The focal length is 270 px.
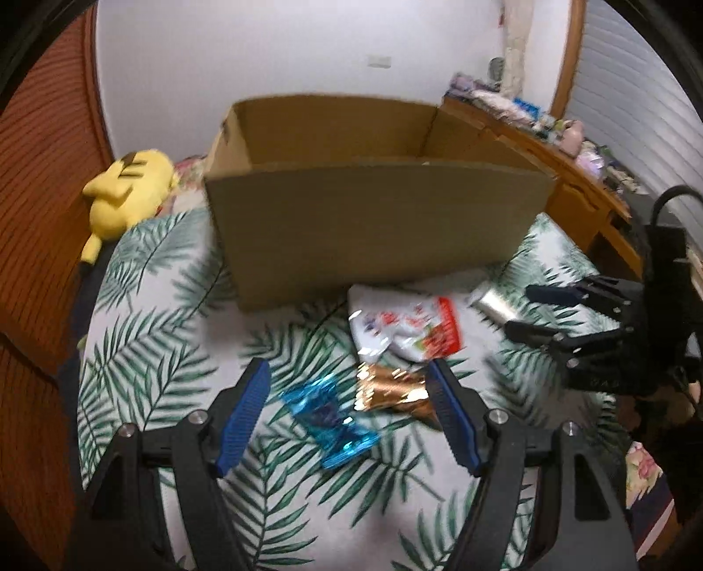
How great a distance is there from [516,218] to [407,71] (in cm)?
204.5

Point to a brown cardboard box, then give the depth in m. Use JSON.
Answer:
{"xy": [374, 220], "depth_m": 0.174}

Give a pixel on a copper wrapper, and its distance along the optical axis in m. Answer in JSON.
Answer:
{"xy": [393, 391], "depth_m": 0.171}

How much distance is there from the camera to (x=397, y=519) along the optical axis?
122 millimetres

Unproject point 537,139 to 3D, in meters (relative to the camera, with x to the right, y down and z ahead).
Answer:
(1.158, -0.935, 1.159)

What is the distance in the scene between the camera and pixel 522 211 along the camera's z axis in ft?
0.724

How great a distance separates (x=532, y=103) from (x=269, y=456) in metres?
2.323

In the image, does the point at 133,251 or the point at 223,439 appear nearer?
the point at 223,439

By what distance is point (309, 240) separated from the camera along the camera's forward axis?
171mm

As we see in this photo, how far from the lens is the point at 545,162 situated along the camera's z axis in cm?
108.5

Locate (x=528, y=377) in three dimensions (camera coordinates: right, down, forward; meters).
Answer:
(0.161, 0.078, 0.194)

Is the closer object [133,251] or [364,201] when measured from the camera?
[364,201]

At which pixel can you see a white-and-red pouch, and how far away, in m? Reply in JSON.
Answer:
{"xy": [407, 325], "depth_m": 0.200}

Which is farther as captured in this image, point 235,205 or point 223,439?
point 235,205

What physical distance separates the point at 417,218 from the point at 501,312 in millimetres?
123

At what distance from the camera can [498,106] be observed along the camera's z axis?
1.233m

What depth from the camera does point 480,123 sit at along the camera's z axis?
145.7 centimetres

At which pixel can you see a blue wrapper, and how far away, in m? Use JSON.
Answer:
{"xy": [334, 422], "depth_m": 0.154}

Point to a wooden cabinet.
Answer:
(571, 185)

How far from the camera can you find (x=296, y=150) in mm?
335

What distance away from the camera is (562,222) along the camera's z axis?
1.093 meters

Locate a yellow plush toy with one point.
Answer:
(125, 193)

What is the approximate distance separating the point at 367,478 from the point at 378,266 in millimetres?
159
